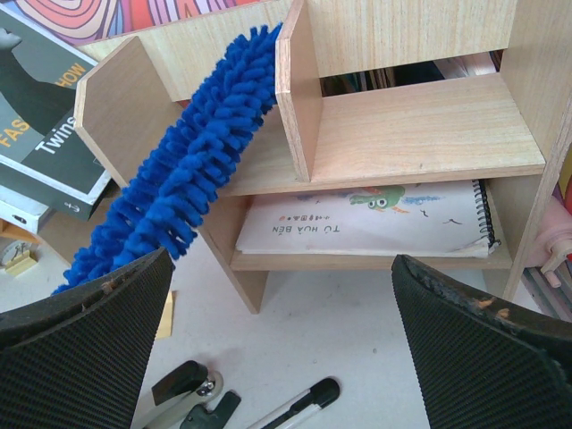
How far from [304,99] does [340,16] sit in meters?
0.102

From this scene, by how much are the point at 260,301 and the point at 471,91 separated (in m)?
0.383

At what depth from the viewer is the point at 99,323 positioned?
0.093 meters

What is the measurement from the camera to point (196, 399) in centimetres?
44.4

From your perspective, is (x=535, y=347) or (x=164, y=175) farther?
(x=164, y=175)

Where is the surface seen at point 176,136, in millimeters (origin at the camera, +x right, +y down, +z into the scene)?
(-87, -66, 282)

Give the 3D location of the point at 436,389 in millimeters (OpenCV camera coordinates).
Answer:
(46, 52, 107)

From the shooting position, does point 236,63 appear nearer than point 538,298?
Yes

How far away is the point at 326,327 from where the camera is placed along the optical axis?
48.4cm

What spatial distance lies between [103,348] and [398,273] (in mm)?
109

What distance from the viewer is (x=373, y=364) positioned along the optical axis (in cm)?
43.6

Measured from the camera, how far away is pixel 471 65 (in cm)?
39.5

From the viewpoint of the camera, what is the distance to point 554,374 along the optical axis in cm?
6.1

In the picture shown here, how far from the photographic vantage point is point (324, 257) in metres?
0.404

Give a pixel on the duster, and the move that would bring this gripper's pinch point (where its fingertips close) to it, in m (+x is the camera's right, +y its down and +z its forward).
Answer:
(179, 188), offset (-0.075, -0.039, 0.106)

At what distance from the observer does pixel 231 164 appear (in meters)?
0.272

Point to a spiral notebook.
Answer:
[366, 219]

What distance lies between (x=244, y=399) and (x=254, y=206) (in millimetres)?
247

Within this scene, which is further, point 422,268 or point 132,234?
point 132,234
